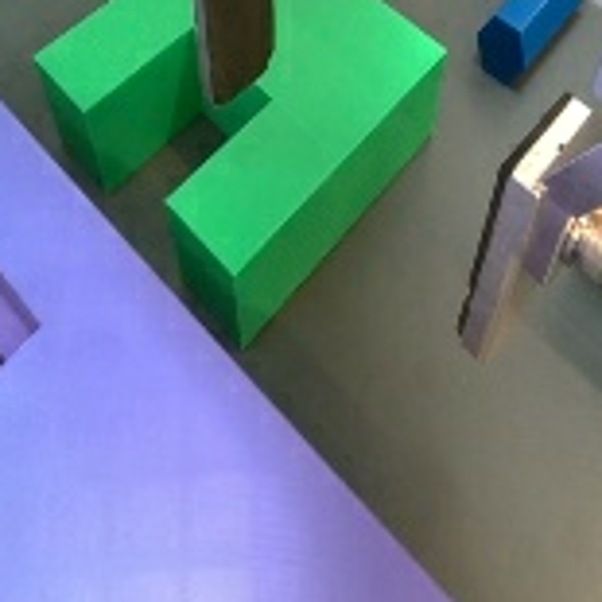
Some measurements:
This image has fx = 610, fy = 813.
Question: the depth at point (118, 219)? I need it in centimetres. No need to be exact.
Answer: 21

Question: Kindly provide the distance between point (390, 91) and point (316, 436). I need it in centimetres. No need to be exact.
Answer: 9

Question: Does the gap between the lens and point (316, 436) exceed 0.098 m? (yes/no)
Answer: Yes.

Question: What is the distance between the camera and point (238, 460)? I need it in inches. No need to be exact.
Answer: 5

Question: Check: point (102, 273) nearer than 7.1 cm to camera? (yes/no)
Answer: No.

